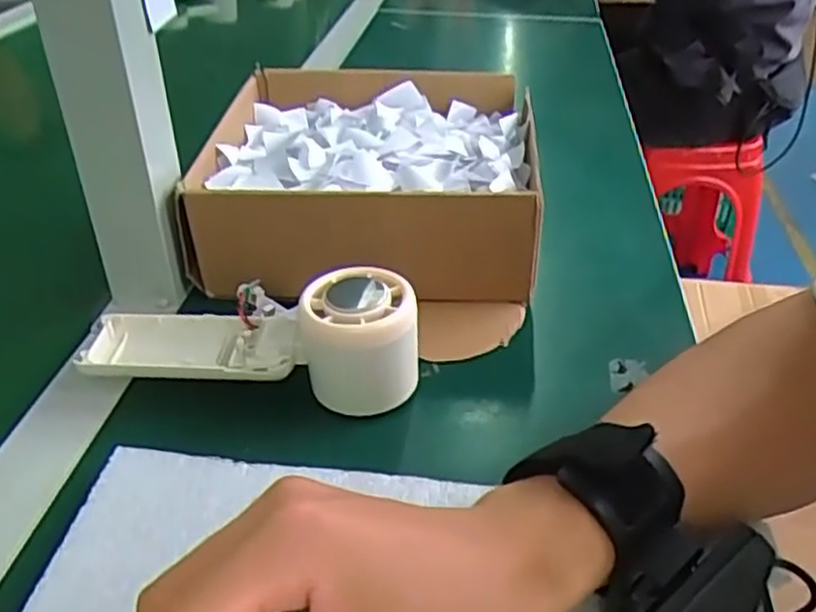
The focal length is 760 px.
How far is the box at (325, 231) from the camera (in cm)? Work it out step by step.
Endpoints: (175, 215), (543, 215)
True size ~ 24.6 cm
Size in the image = 543 - 175 = 368 px
Depth = focal length * true size / size in the image = 760 * 24.6 / 368 = 50.8 cm
